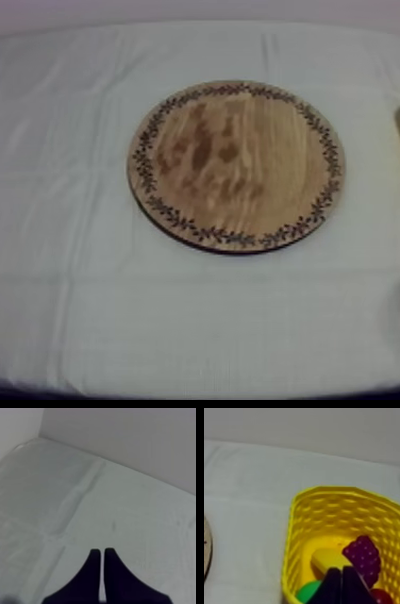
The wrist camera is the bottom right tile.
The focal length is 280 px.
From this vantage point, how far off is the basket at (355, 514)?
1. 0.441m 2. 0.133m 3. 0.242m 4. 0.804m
1
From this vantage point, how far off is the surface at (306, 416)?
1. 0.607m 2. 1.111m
1
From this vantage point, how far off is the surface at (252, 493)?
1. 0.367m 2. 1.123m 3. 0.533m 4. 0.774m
3
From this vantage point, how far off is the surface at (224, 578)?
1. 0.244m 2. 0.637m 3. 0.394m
3
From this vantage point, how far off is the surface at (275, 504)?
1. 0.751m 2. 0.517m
2
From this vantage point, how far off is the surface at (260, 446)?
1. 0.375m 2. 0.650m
2
